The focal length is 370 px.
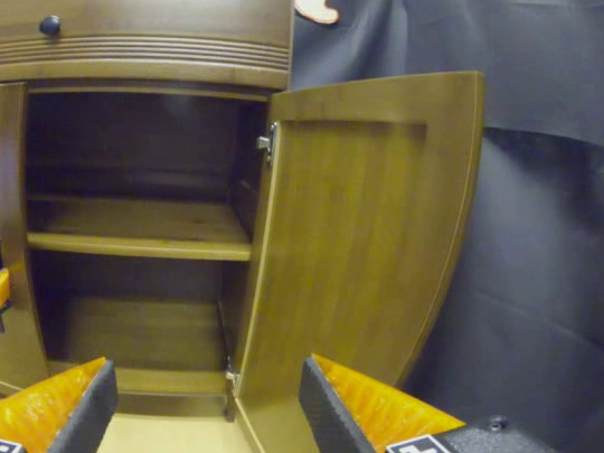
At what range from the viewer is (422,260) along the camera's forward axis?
0.20 meters

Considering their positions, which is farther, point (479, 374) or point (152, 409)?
point (479, 374)

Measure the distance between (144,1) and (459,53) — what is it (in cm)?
84.8

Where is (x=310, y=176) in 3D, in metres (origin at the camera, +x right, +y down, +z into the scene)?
(0.009, -0.052, 0.323)

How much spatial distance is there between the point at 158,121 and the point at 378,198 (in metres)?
0.61

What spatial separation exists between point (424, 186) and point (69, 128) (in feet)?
2.35

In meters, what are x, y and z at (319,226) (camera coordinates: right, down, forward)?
(0.015, 0.000, 0.310)

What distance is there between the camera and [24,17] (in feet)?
0.83

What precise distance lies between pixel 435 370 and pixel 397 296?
0.88m

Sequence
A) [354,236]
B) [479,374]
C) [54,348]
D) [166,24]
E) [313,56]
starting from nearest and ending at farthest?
[354,236], [166,24], [54,348], [479,374], [313,56]

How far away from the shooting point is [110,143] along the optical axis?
0.65 m

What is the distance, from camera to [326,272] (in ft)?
0.98

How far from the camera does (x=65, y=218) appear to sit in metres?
0.46

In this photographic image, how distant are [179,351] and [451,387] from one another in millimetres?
727

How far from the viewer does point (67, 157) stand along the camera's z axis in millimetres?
623

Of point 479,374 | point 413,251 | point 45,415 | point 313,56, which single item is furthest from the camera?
point 313,56

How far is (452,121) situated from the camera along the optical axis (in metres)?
0.18

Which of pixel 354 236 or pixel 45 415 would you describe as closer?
pixel 45 415

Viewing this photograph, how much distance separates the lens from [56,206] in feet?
1.65

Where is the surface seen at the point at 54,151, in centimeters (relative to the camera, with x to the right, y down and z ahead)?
(-51.5, -18.8, 60.6)

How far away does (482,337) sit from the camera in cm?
77.5

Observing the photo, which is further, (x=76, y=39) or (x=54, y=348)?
(x=54, y=348)

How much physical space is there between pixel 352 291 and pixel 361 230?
0.168ft
